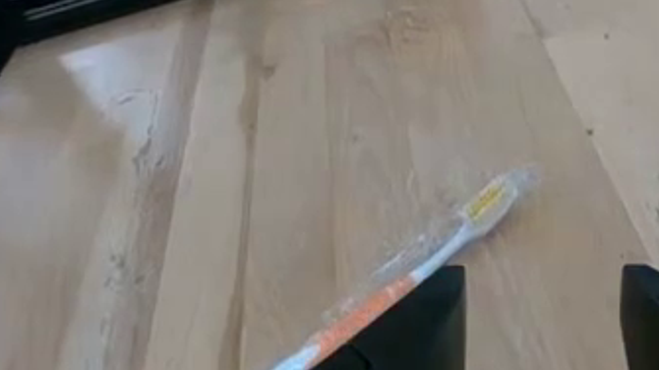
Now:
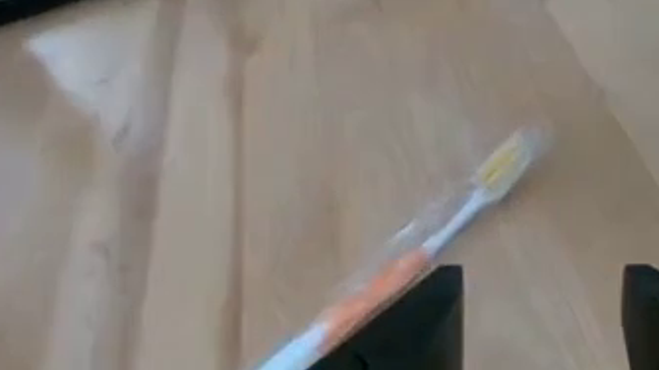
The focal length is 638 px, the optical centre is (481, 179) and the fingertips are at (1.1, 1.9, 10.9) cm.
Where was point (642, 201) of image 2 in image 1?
[618, 242]
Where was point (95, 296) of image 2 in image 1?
[111, 305]
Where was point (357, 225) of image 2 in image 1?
[352, 251]
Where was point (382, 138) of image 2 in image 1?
[381, 168]
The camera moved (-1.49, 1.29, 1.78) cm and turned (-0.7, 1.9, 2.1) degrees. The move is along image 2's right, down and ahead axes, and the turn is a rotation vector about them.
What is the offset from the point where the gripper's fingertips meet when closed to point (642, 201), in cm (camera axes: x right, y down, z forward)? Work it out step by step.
Same point in image 1: (618, 242)
Lens distortion: small
With the camera's turn undone = (618, 242) rotated by (0.7, -1.9, -2.1) degrees = (598, 229)
Disparity in x = 598 - 642 = -44 px
Pixels from centre = 598 - 481 = 117 px
Depth = (focal length · move right - pixels from centre · move ahead) / disparity = (638 · (-1.49) - 117 · 1.78) / (-44) = (-950.62 - 208.26) / (-44) = -1158.88 / (-44) = 26.3 cm
Right of the camera = (x - centre x) · depth / focal length = (642 - 481) · 26.3 / 638 = 6.6 cm
Down from the camera = (y - centre y) · depth / focal length = (201 - 179) · 26.3 / 638 = 0.9 cm
Offset = (right, down, depth) - fingertips = (6.6, 0.9, 26.3) - (1.1, 1.9, 10.9) = (5.5, -1.0, 15.4) cm
Is that point where the fingertips would close? no
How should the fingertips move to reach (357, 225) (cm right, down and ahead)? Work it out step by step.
Same point in image 1: (352, 251)
Lens distortion: small
With the camera's turn undone = (352, 251) rotated by (0.7, -1.9, -2.1) degrees = (333, 249)
Disparity in x = 333 - 357 = -24 px
Pixels from centre = 333 - 481 = -148 px
Depth = (focal length · move right - pixels from centre · move ahead) / disparity = (638 · (-1.49) - (-148) · 1.78) / (-24) = (-950.62 - (-263.44)) / (-24) = -687.18 / (-24) = 28.6 cm
Right of the camera = (x - centre x) · depth / focal length = (357 - 481) · 28.6 / 638 = -5.6 cm
Down from the camera = (y - centre y) · depth / focal length = (225 - 179) · 28.6 / 638 = 2.1 cm
Offset = (right, down, depth) - fingertips = (-5.6, 2.1, 28.6) - (1.1, 1.9, 10.9) = (-6.7, 0.2, 17.7) cm
Is that point where the fingertips would close? no
